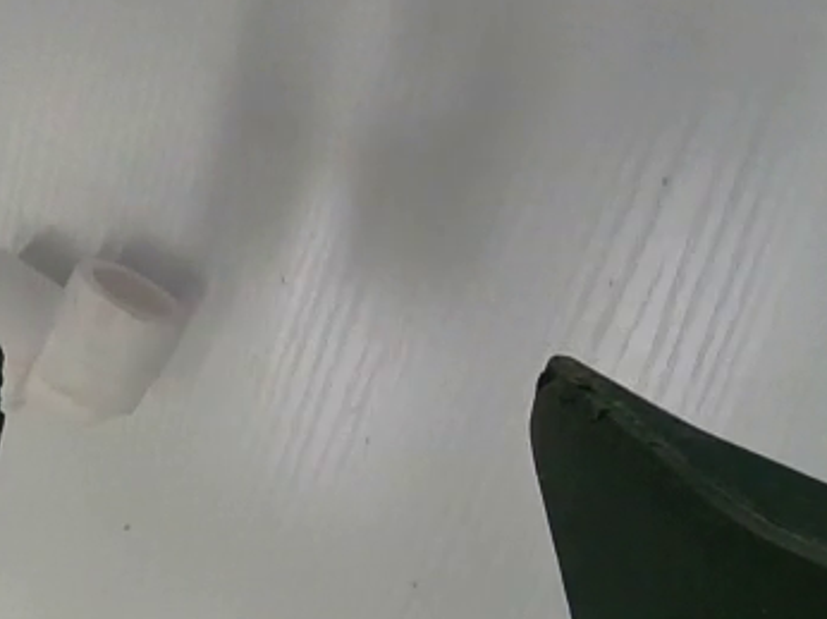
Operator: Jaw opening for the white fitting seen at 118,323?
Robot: 1.3 in
